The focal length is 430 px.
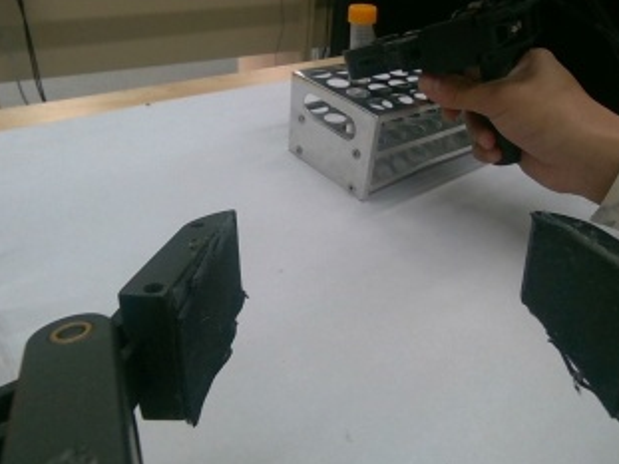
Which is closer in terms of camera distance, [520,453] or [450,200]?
[520,453]

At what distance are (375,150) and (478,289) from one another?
12.4cm

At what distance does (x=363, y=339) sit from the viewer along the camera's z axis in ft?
0.780

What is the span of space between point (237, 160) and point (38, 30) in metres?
1.313

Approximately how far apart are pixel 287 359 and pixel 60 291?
135 millimetres

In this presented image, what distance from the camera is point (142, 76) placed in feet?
6.651

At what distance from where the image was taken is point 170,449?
7.32 inches

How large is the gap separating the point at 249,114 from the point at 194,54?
132.0cm

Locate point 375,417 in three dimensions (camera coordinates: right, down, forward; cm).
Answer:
(3.1, 8.7, 20.2)

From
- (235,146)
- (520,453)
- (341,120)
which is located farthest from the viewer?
(235,146)

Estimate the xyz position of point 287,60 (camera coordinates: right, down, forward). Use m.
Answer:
(-0.089, -0.721, 1.829)

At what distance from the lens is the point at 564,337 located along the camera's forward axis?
85 millimetres

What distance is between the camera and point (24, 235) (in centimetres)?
28.7

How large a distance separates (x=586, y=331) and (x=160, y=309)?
77 mm

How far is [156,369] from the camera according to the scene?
72 mm

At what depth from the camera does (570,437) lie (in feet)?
0.647

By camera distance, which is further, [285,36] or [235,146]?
[285,36]

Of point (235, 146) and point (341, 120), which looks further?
point (235, 146)

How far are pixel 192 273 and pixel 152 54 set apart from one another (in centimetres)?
167.2

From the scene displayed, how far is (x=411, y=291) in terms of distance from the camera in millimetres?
270

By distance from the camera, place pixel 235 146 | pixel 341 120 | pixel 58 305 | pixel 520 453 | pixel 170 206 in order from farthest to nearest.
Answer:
1. pixel 235 146
2. pixel 341 120
3. pixel 170 206
4. pixel 58 305
5. pixel 520 453

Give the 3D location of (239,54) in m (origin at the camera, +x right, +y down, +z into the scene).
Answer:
(-0.270, -0.694, 1.711)

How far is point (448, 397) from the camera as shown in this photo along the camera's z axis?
8.33 inches
